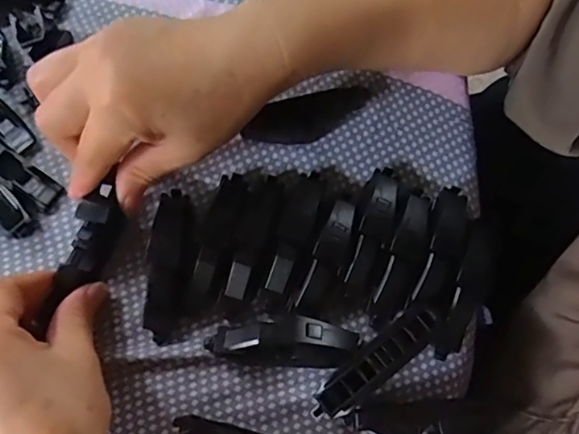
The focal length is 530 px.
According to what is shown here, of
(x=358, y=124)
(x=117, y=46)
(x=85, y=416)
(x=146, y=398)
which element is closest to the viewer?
(x=85, y=416)

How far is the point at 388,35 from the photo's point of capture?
0.915 feet

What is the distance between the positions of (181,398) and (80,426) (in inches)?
2.60

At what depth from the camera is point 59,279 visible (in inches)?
10.82

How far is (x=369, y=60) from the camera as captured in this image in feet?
0.962

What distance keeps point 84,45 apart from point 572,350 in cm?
30.4

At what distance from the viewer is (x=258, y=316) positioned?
11.31 inches

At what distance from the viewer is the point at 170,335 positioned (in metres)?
0.283

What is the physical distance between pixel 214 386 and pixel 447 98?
219 millimetres

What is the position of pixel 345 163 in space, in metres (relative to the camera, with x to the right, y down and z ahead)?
(0.034, -0.032, 0.316)

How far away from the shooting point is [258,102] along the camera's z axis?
0.849 ft

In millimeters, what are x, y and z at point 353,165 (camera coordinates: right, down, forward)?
(39, -30, 316)

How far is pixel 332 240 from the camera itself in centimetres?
28.4

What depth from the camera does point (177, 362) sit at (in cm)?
27.9

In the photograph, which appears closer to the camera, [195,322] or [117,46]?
[117,46]

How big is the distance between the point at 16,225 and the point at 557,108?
12.18 inches

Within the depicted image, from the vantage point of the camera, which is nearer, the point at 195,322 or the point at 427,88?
the point at 195,322

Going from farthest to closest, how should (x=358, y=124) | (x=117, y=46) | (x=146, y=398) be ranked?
1. (x=358, y=124)
2. (x=146, y=398)
3. (x=117, y=46)

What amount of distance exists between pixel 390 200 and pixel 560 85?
115mm

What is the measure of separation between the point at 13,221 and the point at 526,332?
12.25 inches

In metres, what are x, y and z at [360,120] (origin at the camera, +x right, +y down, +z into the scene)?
(0.044, -0.058, 0.322)

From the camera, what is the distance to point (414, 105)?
1.071ft

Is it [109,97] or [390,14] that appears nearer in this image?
[109,97]
